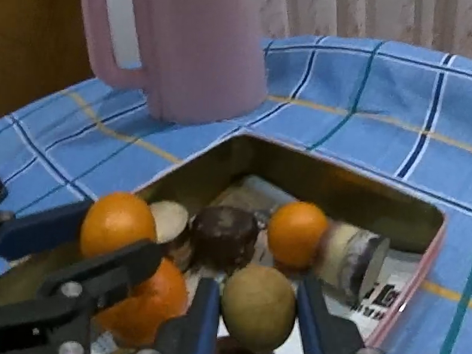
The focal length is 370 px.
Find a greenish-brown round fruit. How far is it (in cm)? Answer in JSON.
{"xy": [258, 315], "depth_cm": 11.0}
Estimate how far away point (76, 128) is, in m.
0.370
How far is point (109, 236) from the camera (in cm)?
14.3
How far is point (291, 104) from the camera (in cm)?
38.0
